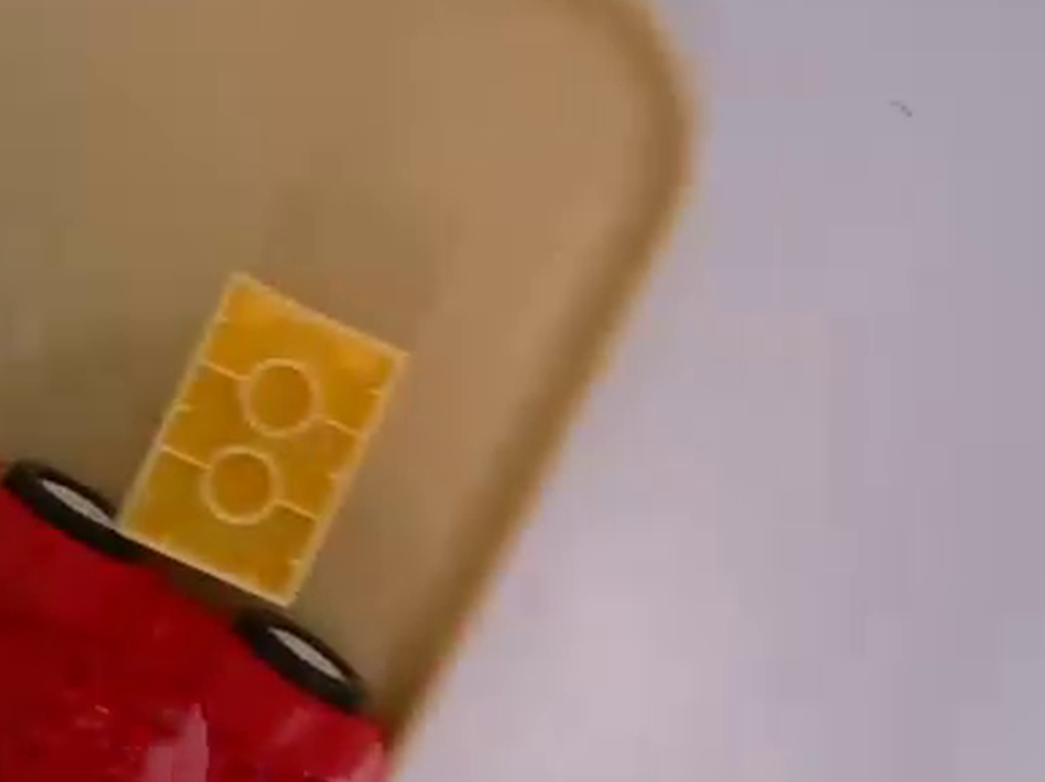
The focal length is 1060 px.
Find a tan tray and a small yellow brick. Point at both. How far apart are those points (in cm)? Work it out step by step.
Tan tray: pixel (503, 147), depth ≈ 19.9 cm
Small yellow brick: pixel (261, 441), depth ≈ 18.1 cm
Offset across the image ≈ 7.1 cm
Depth offset = 19.9 - 18.1 = 1.8 cm
Straight-line distance = sqrt(offset across the image^2 + depth offset^2) = sqrt(7.1^2 + 1.8^2) = 7.3 cm
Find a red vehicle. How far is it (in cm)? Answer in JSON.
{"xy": [80, 720], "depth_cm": 17.8}
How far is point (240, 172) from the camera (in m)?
0.20
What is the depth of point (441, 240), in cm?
20.1
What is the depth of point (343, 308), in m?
0.20
